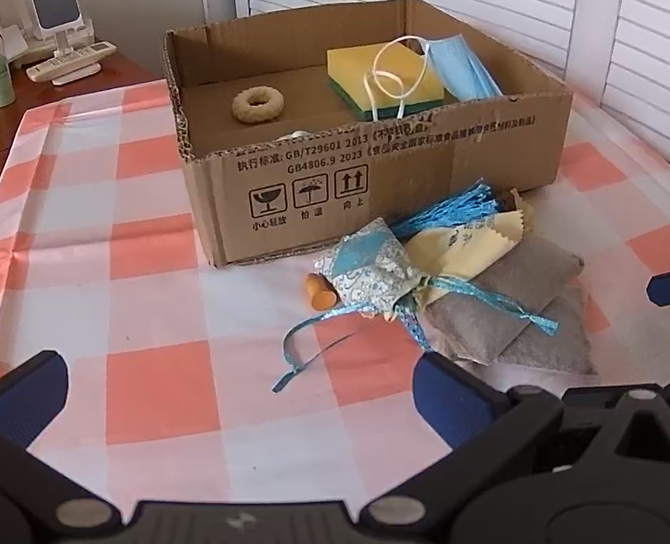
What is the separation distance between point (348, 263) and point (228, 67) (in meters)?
0.28

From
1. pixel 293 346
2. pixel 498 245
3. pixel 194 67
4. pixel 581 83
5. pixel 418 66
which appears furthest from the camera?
pixel 581 83

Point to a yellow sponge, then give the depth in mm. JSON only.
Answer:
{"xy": [351, 68], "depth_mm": 404}

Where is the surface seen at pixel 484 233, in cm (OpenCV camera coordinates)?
(7.3, -1.7, 25.2)

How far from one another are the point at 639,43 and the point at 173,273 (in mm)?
486

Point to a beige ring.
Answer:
(258, 103)

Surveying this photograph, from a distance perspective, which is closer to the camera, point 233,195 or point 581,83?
point 233,195

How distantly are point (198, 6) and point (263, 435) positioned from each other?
3.337ft

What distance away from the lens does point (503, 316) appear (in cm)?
24.6

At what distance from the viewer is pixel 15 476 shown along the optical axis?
0.205ft

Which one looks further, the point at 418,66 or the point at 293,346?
the point at 418,66

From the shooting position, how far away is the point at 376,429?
0.775 ft

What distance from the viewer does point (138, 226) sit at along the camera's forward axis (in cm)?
33.3

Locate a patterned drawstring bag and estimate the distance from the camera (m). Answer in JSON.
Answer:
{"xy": [365, 269], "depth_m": 0.267}

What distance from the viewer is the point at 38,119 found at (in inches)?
17.74

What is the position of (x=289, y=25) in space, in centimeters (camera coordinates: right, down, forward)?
(-3.7, -23.0, 45.9)

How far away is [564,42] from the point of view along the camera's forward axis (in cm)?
54.2

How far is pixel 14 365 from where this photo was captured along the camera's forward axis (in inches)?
9.73

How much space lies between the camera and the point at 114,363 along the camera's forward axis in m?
0.26

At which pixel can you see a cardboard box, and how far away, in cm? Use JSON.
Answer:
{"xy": [390, 194], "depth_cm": 31.1}

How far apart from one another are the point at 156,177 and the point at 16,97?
0.43m
